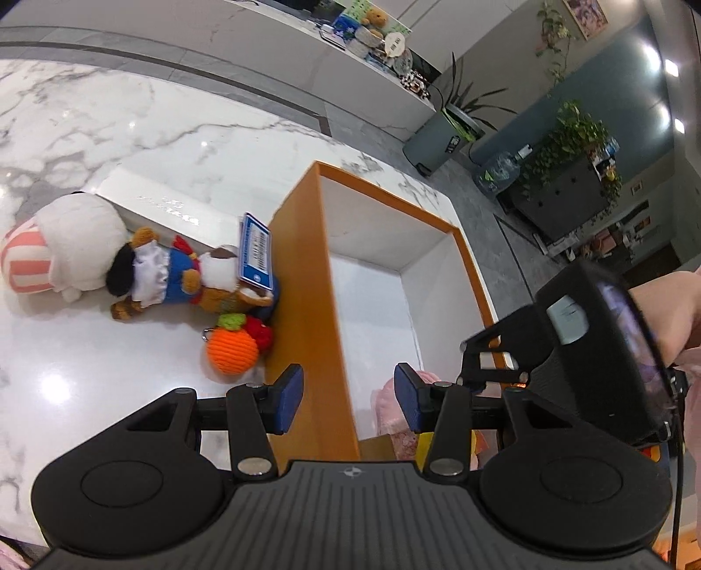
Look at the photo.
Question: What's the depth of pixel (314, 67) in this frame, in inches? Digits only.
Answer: 54.4

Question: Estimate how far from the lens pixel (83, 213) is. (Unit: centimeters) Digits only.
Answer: 17.3

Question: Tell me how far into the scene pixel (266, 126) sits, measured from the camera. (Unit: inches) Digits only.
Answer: 18.2

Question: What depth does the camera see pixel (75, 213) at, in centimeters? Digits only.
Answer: 16.7

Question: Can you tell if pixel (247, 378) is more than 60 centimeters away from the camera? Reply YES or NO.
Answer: NO

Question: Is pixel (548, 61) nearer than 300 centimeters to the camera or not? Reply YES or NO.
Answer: YES

